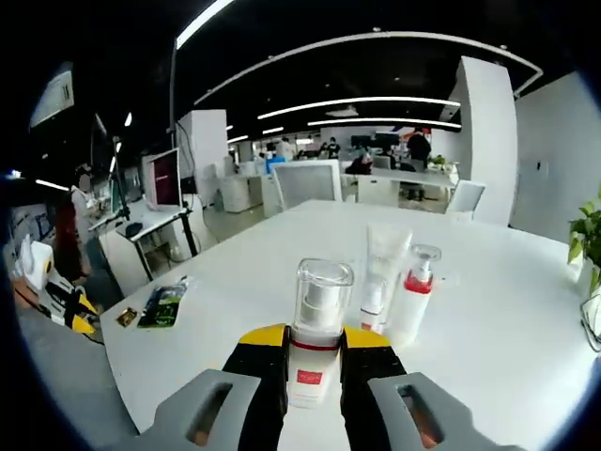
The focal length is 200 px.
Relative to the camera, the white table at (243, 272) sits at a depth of 19 in.
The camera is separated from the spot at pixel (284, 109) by 181 in.
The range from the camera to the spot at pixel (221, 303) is 15 in.
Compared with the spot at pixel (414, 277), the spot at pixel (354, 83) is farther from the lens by 119 in.
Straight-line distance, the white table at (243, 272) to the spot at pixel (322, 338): 17 in.
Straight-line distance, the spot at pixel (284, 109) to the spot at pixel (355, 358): 227 in.
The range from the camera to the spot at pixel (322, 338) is 3 in.
